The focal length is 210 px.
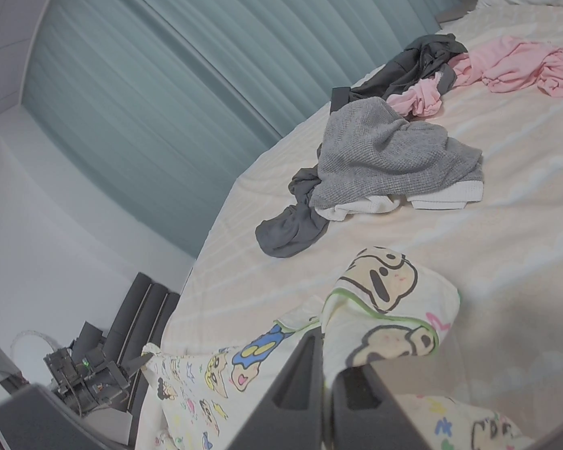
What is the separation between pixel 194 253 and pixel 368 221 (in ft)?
7.72

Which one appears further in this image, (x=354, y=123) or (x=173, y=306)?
(x=173, y=306)

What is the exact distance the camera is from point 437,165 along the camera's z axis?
0.566 feet

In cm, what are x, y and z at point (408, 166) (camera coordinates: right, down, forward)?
(13.4, -6.4, 19.3)

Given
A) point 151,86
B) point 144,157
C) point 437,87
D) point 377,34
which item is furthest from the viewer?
point 144,157

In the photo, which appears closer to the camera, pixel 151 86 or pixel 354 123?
pixel 354 123

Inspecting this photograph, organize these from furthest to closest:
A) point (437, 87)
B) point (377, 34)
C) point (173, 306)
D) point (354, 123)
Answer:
point (173, 306)
point (377, 34)
point (437, 87)
point (354, 123)

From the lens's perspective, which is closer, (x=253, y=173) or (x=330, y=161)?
(x=330, y=161)

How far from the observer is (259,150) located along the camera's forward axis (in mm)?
1476

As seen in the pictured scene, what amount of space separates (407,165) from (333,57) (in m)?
1.25

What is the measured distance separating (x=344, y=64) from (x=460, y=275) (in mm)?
1360

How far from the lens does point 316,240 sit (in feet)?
1.06

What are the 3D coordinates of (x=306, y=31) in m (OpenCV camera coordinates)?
(0.094, -1.116, 0.928)

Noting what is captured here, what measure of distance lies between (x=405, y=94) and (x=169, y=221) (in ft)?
7.23

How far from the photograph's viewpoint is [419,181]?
0.19m

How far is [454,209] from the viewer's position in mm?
169

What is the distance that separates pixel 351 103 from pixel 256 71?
116.7 cm

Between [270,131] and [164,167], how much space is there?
95.6 centimetres

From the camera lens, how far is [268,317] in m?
0.30

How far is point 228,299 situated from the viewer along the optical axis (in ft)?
1.41

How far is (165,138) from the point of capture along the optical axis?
4.832ft

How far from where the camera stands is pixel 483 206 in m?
0.14

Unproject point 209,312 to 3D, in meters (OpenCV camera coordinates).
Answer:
(-0.171, 0.200, 0.465)
